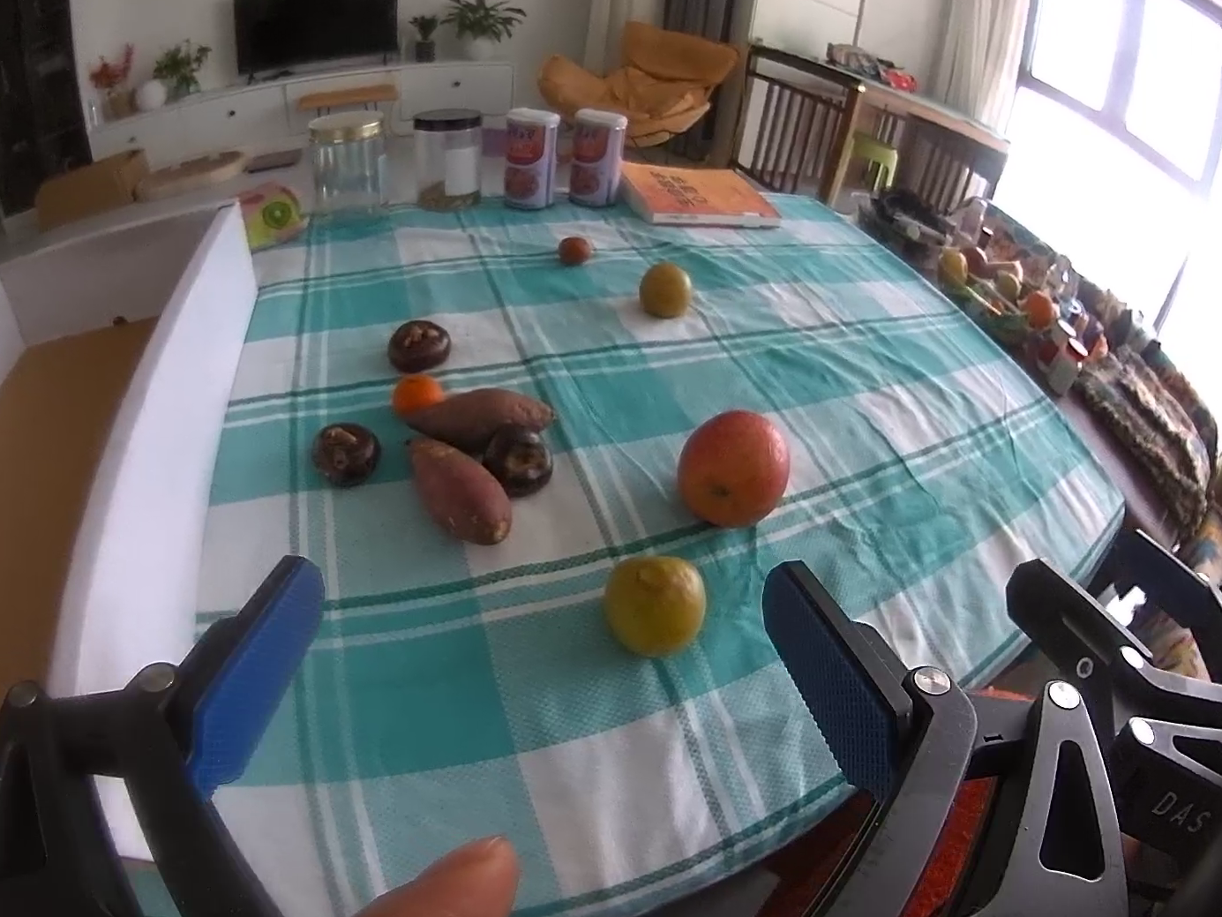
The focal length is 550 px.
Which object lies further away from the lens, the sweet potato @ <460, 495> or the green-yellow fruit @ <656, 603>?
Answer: The sweet potato
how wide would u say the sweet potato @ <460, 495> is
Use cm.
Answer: 3.9 cm
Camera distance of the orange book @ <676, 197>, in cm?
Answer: 65.7 cm
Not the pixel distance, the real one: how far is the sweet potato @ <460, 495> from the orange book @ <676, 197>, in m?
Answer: 0.540 m
